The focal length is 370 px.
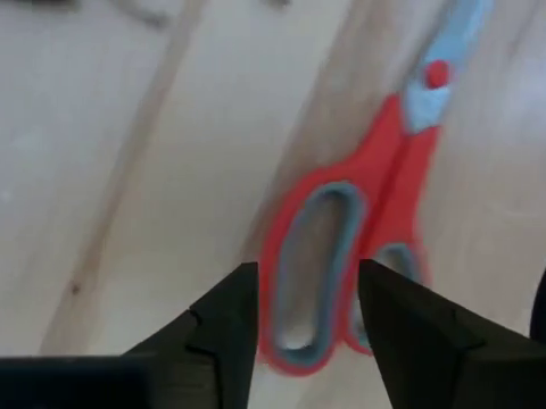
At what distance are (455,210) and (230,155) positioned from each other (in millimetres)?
101

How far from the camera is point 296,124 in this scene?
0.130 metres

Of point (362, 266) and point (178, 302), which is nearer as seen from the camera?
point (362, 266)

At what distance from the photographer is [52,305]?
0.376 ft

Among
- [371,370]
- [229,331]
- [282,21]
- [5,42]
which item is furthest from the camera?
[371,370]

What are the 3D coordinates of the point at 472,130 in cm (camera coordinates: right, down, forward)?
(8.4, -3.1, 15.5)

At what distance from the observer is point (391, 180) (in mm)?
137

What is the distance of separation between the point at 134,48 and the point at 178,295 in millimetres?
81

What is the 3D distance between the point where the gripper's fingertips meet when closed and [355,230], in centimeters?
3.4

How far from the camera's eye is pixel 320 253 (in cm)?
13.4

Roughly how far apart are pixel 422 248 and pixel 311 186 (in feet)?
0.208

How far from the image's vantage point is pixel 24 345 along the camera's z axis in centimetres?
11.4

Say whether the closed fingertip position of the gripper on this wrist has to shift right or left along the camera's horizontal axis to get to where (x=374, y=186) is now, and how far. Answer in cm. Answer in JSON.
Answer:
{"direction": "right", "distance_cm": 2.8}

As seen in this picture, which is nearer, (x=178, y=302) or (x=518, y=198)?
(x=178, y=302)

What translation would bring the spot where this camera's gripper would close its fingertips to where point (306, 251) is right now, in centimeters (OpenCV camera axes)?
(0.2, -0.3, 2.3)

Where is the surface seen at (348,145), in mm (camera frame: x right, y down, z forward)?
(28, -22, 138)

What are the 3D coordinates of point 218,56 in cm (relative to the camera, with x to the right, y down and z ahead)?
(-1.7, -4.8, 11.9)

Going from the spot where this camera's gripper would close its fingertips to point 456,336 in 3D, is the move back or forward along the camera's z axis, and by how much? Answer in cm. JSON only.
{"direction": "back", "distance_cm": 4.8}

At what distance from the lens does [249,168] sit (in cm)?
12.8

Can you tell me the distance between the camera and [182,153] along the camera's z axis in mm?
120

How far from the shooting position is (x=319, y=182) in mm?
127

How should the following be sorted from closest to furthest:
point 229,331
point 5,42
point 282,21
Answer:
point 229,331 < point 5,42 < point 282,21

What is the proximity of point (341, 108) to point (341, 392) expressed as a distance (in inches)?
4.59

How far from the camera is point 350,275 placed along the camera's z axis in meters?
0.139

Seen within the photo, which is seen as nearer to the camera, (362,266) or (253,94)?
(362,266)

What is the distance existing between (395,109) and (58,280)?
0.128m
